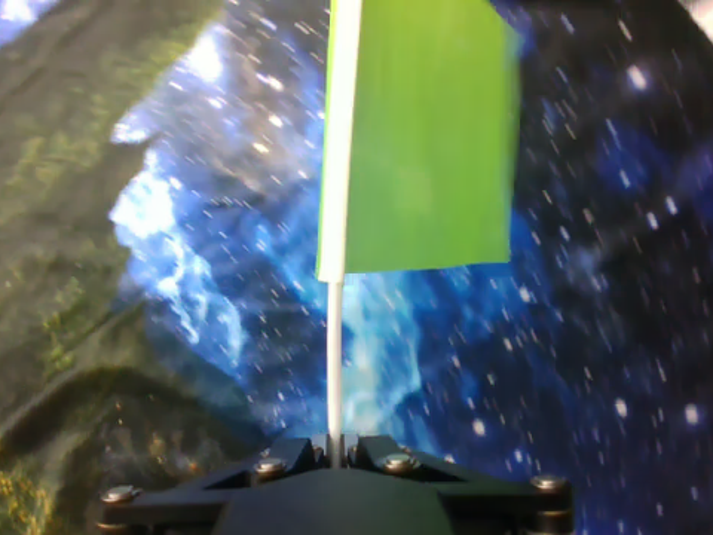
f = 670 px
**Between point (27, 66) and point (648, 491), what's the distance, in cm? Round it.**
64 cm

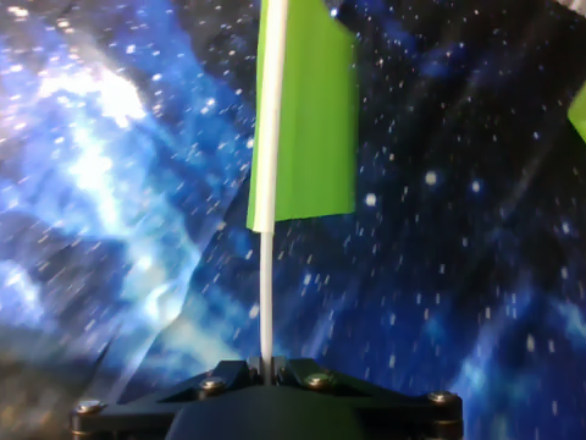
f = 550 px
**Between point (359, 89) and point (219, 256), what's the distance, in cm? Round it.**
19 cm

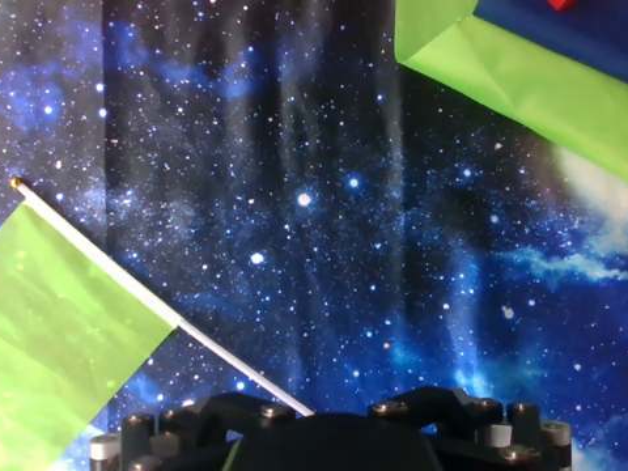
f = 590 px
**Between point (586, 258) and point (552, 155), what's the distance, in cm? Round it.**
8 cm

